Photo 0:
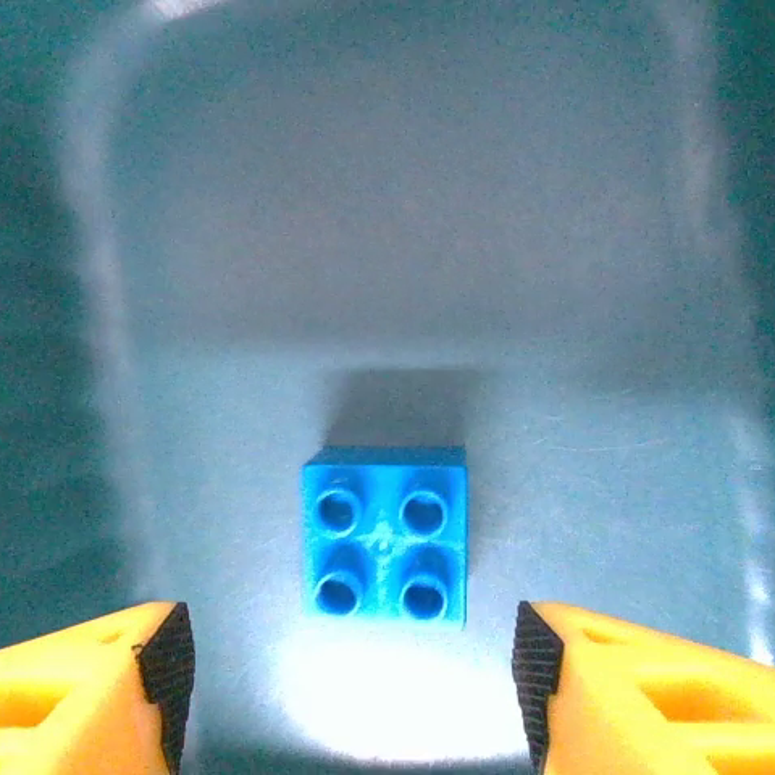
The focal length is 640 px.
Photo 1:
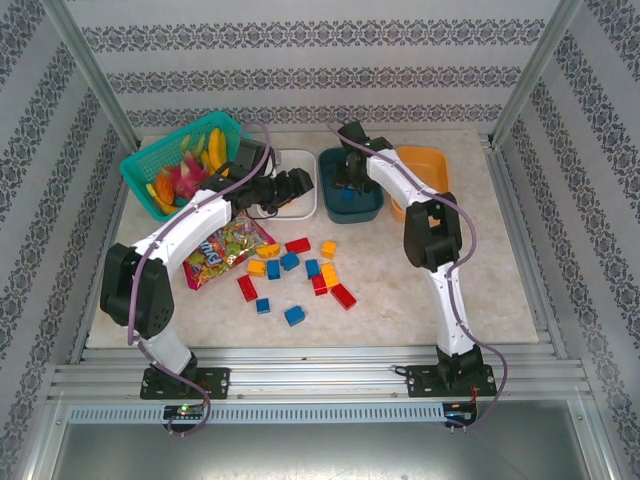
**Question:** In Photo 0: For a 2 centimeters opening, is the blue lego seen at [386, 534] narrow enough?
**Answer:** no

